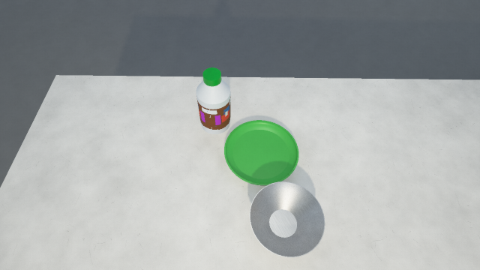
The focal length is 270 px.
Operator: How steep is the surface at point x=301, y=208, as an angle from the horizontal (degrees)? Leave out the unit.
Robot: 44
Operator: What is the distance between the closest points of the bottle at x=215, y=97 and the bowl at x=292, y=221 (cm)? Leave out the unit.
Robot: 14.7
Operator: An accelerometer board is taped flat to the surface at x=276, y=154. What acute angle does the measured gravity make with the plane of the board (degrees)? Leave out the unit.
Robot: 90
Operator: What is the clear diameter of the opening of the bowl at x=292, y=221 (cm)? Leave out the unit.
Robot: 11.2
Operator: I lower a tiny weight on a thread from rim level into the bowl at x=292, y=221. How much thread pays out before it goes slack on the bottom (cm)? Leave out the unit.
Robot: 3.5
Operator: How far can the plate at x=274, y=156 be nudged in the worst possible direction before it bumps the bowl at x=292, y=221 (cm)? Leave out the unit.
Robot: 2.1
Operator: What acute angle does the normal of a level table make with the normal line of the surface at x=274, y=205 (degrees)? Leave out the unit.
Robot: 43
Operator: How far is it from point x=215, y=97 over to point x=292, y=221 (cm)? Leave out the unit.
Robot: 24.1
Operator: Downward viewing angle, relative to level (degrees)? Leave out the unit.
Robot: 57
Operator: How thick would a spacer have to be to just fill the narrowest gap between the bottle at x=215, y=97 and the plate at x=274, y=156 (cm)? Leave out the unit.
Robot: 1.5
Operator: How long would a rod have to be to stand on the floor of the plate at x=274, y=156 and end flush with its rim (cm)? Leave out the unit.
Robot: 1.0
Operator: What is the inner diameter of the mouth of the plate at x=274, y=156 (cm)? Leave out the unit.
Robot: 13.3
